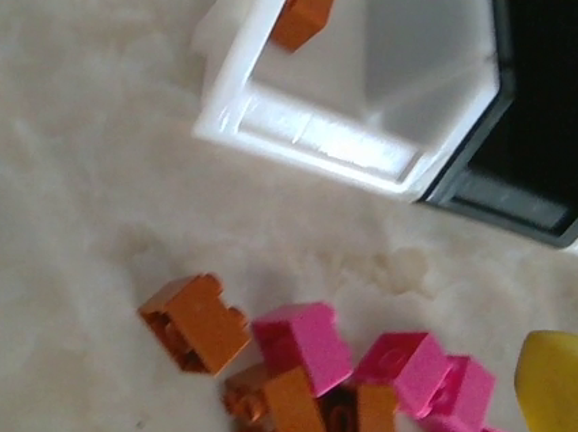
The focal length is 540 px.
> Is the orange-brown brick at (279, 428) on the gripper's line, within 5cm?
No
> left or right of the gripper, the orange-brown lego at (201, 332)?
Left
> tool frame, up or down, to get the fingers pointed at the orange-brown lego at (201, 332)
Down
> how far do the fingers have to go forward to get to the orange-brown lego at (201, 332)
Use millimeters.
74mm
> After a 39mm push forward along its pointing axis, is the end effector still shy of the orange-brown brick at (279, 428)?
Yes
